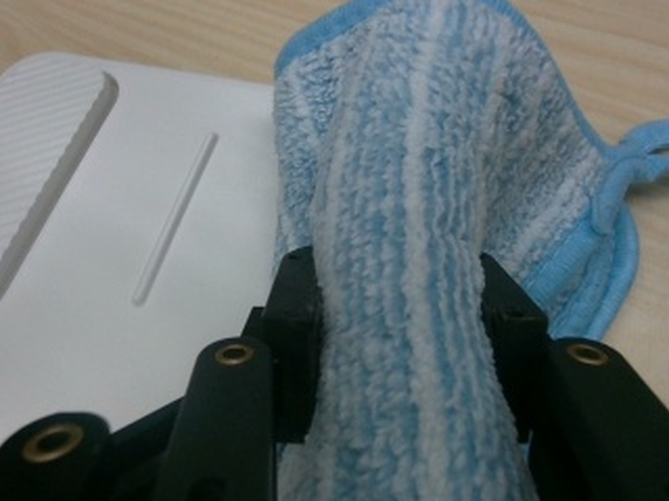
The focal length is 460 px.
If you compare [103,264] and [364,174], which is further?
[103,264]

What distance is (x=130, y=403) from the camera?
114 millimetres

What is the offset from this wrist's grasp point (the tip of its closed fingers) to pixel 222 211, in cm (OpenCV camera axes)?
(-4.5, -1.8, 2.7)

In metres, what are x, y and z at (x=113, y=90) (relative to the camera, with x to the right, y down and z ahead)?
(-0.080, -0.058, 0.166)

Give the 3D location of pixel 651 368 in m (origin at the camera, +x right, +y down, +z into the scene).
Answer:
(0.079, 0.029, 0.111)

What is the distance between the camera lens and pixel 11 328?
13.0 cm

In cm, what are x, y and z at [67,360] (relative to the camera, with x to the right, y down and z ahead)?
(-7.2, 3.0, 12.4)

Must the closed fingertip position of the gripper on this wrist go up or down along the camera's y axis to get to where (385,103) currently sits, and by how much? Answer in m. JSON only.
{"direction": "up", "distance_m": 0.034}

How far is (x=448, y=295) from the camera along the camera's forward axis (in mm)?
71

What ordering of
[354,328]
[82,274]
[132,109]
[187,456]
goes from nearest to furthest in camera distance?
[187,456] → [354,328] → [82,274] → [132,109]

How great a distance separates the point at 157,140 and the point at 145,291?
2.11 inches

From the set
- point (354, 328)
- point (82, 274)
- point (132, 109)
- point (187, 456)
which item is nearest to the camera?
point (187, 456)

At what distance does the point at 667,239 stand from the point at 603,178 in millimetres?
35

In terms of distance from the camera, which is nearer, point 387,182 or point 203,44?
point 387,182

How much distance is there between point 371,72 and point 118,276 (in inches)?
3.69

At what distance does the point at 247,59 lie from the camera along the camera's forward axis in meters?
0.172

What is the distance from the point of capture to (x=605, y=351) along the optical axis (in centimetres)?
6.6

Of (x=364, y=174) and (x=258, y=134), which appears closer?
(x=364, y=174)

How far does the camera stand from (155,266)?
13.2cm

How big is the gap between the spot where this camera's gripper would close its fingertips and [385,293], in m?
0.041

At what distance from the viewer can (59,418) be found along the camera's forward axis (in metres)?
0.058

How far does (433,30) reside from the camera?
8.6 cm

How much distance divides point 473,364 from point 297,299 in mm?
28

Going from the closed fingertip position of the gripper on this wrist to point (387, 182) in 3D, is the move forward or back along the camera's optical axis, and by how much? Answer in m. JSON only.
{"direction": "back", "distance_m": 0.034}

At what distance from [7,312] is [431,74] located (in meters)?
0.132

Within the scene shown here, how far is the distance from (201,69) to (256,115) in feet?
0.117

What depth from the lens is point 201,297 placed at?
12.8cm
